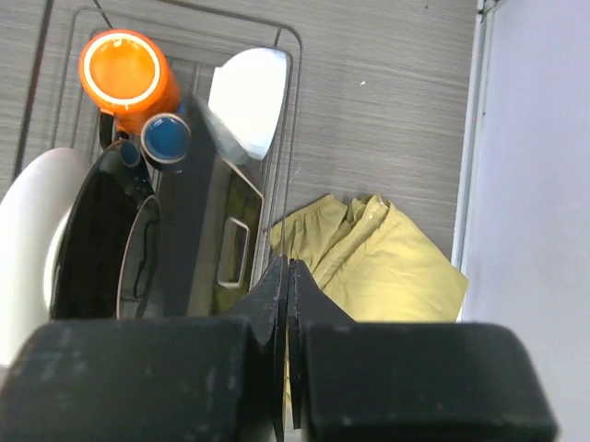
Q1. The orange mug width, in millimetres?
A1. 81

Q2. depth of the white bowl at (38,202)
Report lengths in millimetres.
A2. 270

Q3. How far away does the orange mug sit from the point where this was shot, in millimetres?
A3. 350

